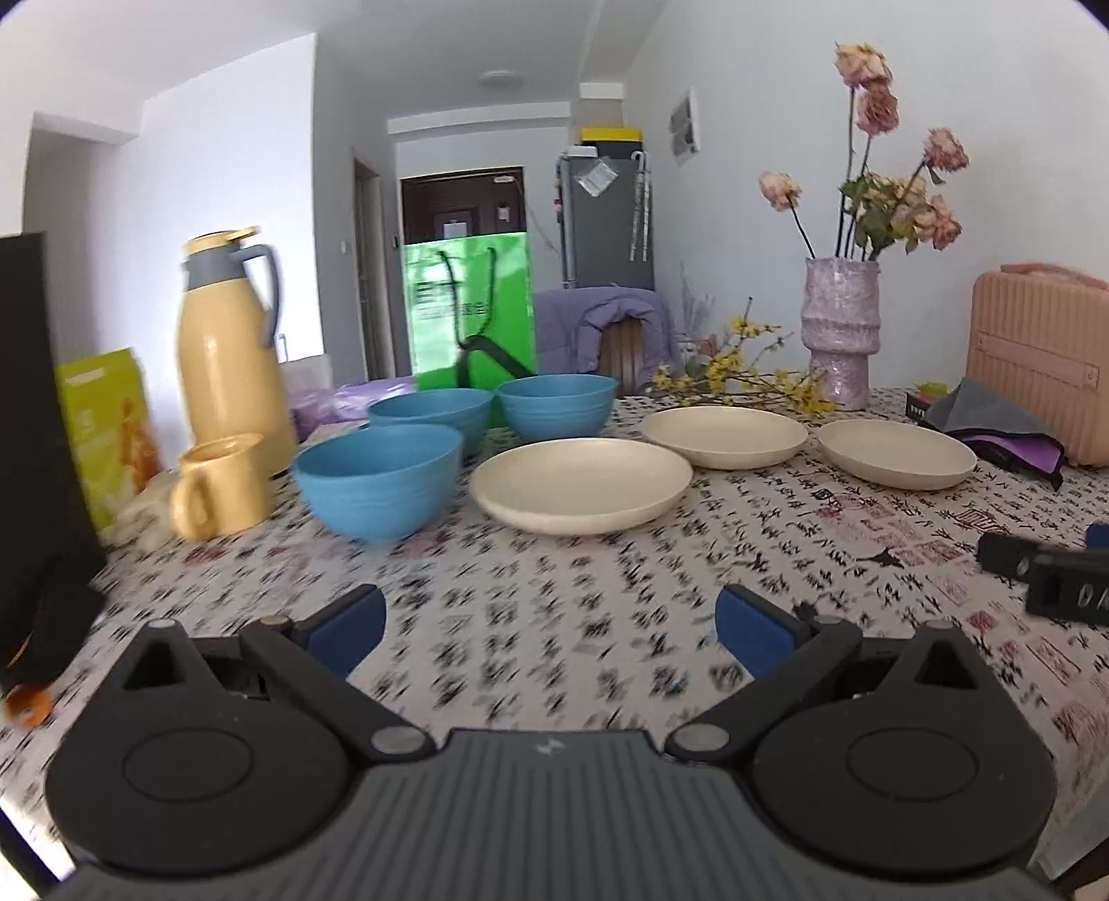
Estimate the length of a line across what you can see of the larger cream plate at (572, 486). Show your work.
Actual span ≈ 18.9 cm
Opposite edges: (470, 486), (687, 486)
Apparent span = 687 − 470 = 217 px
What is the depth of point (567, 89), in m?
3.561
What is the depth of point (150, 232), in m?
2.324
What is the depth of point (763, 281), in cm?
168.6
